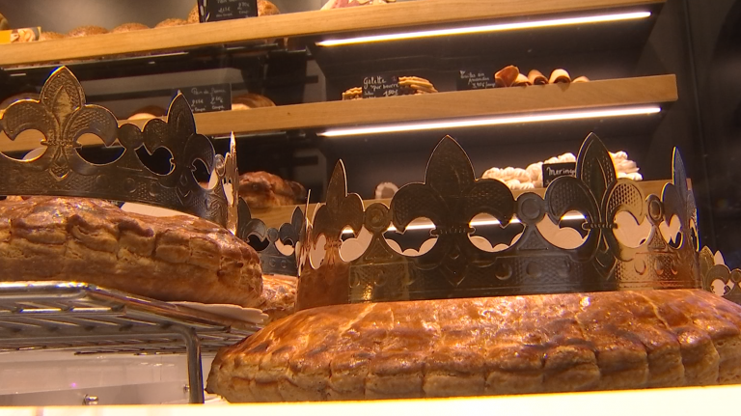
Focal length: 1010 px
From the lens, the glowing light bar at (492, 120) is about 1.9 m away.
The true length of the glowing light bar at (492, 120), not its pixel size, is 0.6 m.
